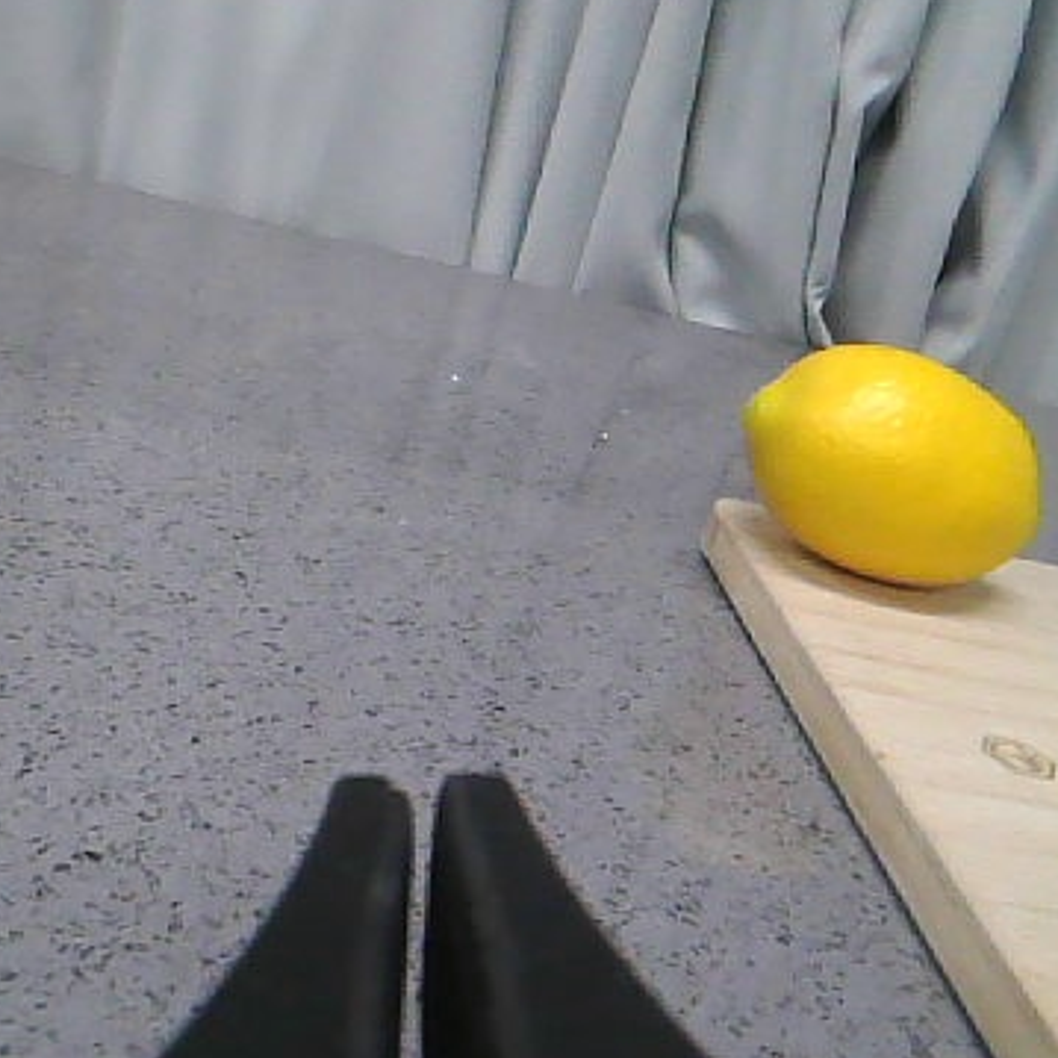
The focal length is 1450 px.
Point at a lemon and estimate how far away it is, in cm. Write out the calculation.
Location: (891, 464)
Opposite edges: (752, 465), (1035, 465)
Size in the image = 1035 - 752 = 283 px
Physical size ≈ 7.6 cm
Distance from the camera = focal length × physical size / size in the image = 1450 × 7.6 / 283 = 38.9 cm
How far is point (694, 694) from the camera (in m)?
0.374
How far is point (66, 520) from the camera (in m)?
0.379
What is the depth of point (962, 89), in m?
0.729
